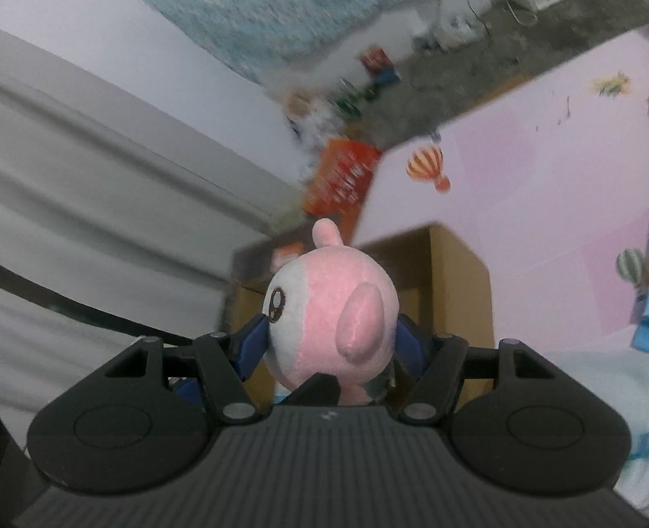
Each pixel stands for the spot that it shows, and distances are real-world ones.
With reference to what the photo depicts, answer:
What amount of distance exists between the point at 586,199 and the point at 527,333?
157 millimetres

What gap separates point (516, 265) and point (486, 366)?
0.245 meters

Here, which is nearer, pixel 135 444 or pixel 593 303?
pixel 135 444

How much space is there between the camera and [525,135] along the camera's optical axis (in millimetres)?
304

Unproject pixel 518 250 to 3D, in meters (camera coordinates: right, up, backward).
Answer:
(0.204, 0.015, -0.277)

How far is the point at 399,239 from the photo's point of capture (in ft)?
0.861

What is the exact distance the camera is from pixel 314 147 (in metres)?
1.568

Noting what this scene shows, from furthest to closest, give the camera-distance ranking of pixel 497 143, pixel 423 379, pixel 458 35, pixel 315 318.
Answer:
1. pixel 458 35
2. pixel 497 143
3. pixel 315 318
4. pixel 423 379

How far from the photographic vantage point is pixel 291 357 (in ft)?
0.383

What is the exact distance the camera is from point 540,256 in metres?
0.255

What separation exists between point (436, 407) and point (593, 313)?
257 mm

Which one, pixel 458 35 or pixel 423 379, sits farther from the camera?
pixel 458 35

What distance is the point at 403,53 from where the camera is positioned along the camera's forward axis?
123.8 cm

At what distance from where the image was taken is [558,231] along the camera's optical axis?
0.810 ft

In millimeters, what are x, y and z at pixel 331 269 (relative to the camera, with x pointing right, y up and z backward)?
(3, -2, -125)

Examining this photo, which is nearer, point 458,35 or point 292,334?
point 292,334

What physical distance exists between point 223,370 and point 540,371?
9.0 cm

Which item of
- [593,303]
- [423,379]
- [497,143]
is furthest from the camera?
[497,143]

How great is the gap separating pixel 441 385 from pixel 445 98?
1426mm

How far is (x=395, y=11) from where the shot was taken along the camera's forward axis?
1032 mm

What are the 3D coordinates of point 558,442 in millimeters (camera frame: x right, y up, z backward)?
(47, -36, -41)

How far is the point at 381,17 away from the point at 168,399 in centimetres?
158.9

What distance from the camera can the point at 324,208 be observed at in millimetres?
1339
